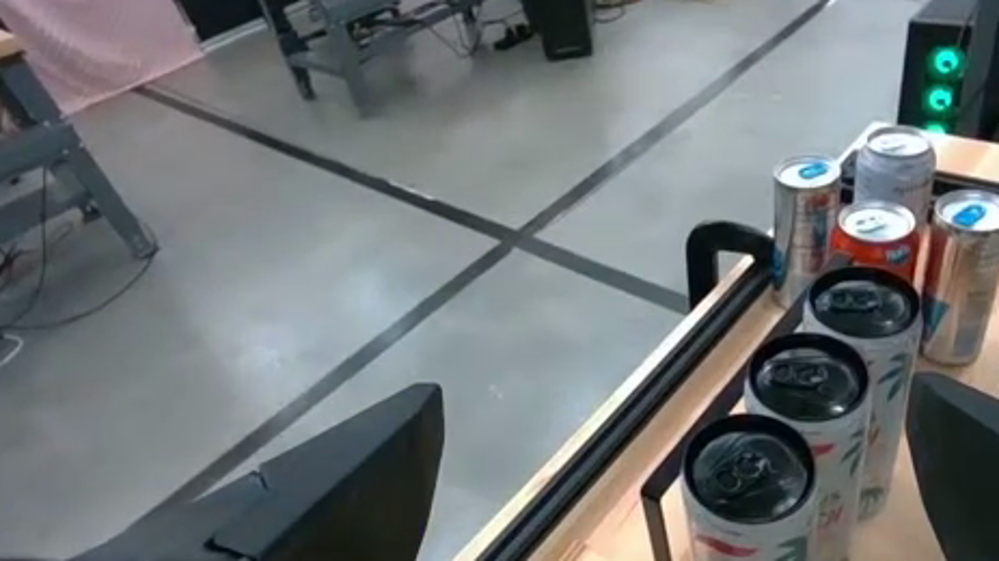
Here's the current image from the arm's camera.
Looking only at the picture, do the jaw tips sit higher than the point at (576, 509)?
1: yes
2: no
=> 1
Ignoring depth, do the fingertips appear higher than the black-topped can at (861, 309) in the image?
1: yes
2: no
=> 2
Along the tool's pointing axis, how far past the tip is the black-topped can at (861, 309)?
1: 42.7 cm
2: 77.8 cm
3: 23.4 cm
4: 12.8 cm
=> 3
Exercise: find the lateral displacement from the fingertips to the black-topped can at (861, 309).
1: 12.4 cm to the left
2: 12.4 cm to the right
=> 2
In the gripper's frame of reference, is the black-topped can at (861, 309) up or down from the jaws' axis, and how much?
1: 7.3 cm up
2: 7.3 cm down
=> 2
